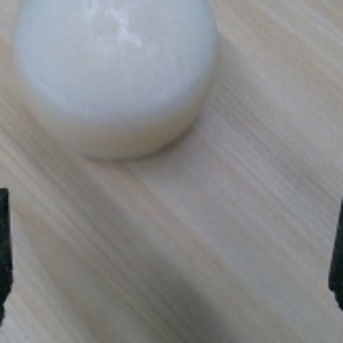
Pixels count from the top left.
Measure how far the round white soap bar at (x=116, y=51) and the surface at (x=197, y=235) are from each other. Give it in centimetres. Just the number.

6.8

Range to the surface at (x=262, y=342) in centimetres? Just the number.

15.3

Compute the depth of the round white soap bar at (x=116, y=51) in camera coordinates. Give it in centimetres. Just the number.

13.2

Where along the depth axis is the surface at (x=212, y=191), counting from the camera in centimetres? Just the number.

16.4

